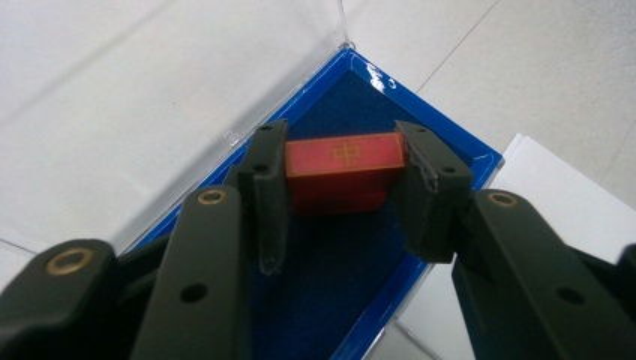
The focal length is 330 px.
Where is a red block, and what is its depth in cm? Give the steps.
Pixel: (342, 168)
Opposite edges: (288, 179), (402, 169)
Size in the image = sqrt((402 - 288)^2 + (179 - 169)^2) = 114 px
True size: about 3.4 cm
Distance from the camera = focal length * true size / size in the image = 330 * 3.4 / 114 = 9.8 cm
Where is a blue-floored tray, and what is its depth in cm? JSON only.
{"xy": [326, 303], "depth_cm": 11.2}
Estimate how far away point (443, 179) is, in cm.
7.8
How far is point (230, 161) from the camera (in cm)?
11.9
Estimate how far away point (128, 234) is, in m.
0.13
